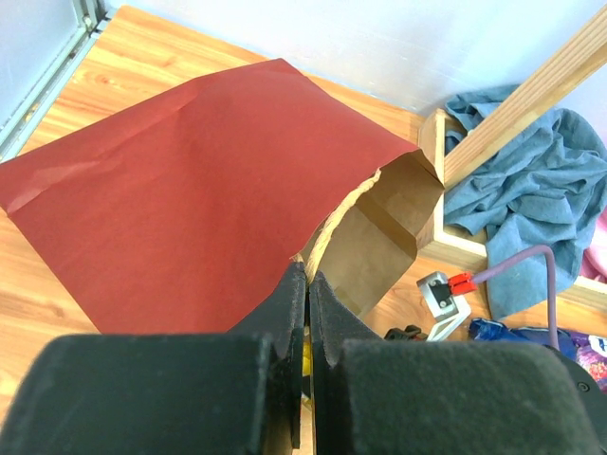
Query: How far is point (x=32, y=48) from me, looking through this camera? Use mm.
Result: around 476 millimeters
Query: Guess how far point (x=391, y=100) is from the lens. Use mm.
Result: around 622 millimeters
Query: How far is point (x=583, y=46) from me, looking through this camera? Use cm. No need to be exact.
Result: around 34 centimeters
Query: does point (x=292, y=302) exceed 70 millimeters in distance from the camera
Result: yes
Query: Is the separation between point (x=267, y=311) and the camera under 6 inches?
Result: yes
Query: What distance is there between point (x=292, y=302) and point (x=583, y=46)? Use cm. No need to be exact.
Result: around 40 centimeters
